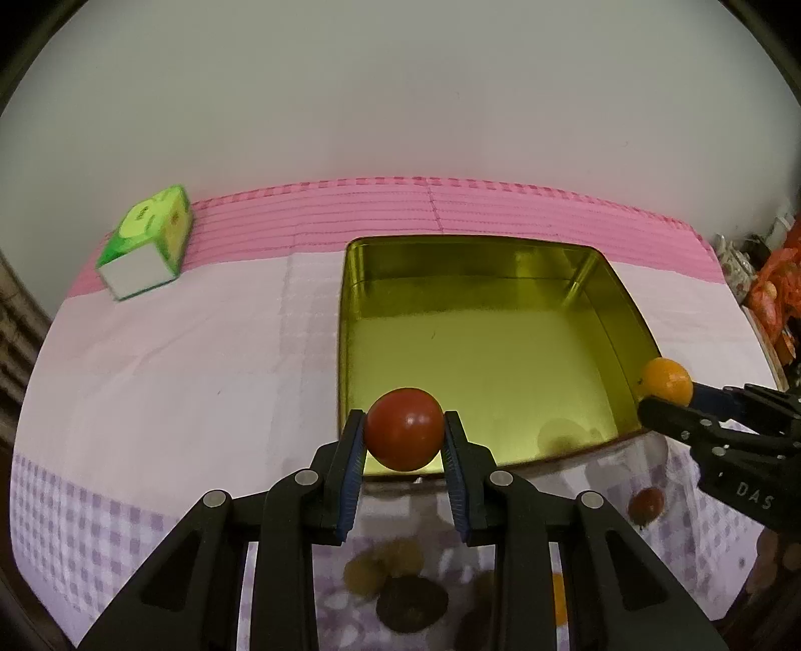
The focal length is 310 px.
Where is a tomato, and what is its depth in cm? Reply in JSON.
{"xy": [404, 423], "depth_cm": 10.2}
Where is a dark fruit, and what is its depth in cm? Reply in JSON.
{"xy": [407, 600], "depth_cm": 11.2}
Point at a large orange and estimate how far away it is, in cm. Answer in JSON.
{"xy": [666, 380], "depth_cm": 12.5}
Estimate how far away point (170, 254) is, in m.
0.255
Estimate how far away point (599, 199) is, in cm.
40.6
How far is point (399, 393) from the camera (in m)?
0.111
